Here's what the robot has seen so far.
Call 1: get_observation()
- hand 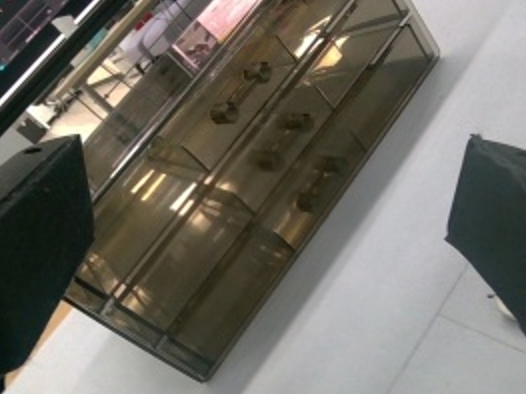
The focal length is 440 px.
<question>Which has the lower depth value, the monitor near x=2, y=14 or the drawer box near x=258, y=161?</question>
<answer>The drawer box, I think.</answer>
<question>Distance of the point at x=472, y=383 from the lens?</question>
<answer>Estimated at 0.141 m.</answer>
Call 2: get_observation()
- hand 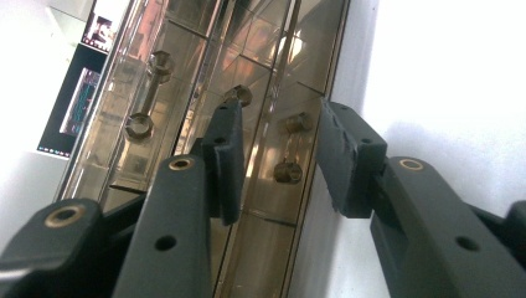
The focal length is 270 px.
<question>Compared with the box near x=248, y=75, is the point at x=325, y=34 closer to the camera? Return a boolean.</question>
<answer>false</answer>
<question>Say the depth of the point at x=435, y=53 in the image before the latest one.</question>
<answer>It's roughly 0.265 m from the lens.</answer>
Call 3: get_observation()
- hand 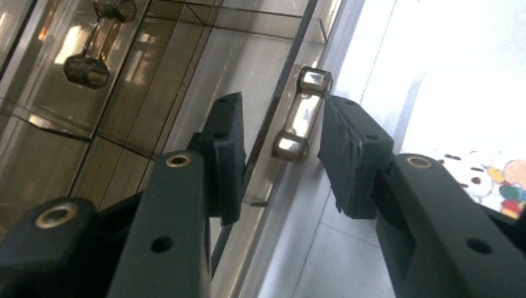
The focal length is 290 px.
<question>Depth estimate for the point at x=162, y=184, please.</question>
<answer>Roughly 0.063 m.</answer>
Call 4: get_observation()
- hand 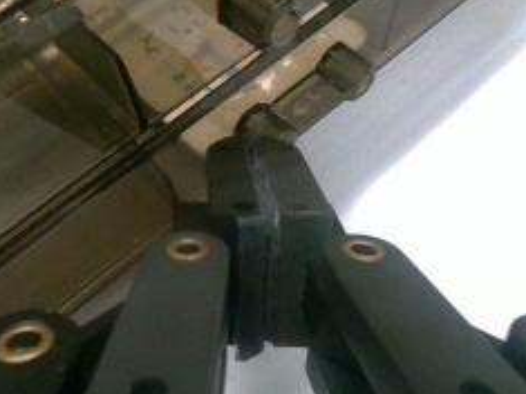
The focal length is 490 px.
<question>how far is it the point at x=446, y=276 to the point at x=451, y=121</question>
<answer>0.043 m or so.</answer>
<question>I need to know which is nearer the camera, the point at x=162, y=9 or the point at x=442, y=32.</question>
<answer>I'd say the point at x=162, y=9.</answer>
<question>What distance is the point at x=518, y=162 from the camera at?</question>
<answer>Close to 0.127 m.</answer>
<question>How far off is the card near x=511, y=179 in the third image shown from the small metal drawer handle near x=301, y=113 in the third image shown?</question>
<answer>That's roughly 0.067 m.</answer>
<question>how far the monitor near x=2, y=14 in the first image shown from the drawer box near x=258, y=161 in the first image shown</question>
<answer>1.447 m</answer>
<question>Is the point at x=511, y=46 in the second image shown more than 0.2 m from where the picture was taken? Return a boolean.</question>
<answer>false</answer>
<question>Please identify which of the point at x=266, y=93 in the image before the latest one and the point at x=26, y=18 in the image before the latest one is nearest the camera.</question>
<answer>Closer: the point at x=26, y=18 in the image before the latest one</answer>
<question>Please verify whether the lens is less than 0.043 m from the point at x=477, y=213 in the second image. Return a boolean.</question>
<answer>false</answer>
